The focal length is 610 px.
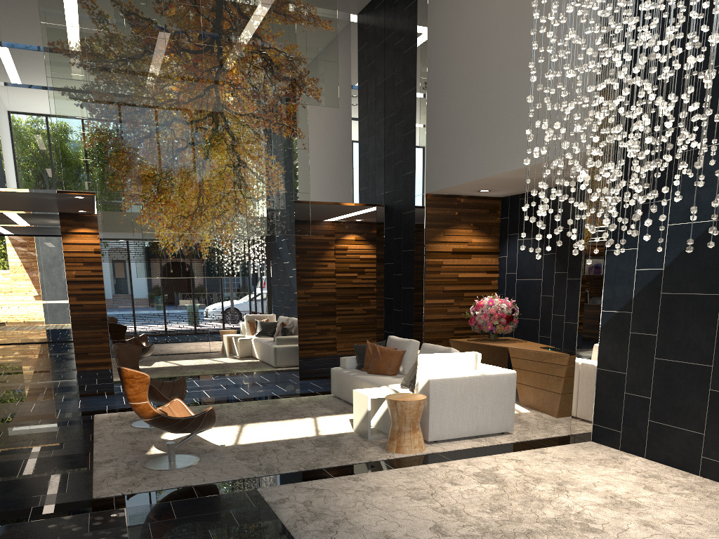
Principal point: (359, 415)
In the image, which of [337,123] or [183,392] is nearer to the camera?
[183,392]

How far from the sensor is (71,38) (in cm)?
700

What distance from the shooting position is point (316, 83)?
8164mm

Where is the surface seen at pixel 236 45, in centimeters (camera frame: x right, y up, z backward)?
(-156, 470, -769)

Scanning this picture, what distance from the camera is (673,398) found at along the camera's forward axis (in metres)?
5.16

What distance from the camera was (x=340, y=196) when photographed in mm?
9547

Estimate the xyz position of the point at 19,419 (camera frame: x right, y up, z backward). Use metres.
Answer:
(-4.11, -0.05, -7.31)

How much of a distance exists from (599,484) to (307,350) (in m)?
8.85

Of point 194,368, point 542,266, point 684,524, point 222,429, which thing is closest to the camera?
point 684,524

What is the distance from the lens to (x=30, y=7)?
7.53 m

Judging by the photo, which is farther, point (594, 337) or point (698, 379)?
point (594, 337)

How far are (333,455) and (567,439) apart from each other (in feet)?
7.96

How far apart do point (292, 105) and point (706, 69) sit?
205 inches

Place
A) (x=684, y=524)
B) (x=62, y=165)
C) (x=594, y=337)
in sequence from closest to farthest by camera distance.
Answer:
(x=684, y=524)
(x=594, y=337)
(x=62, y=165)

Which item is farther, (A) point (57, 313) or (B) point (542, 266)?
(A) point (57, 313)

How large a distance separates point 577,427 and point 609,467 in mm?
1075

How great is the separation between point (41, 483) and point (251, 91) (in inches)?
225

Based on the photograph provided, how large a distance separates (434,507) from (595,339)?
274 cm

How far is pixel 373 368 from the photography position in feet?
25.3

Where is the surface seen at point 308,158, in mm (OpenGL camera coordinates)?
(-700, 3522, -8329)

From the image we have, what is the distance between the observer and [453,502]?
175 inches

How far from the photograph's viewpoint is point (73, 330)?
11072 millimetres

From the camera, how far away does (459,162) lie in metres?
7.77
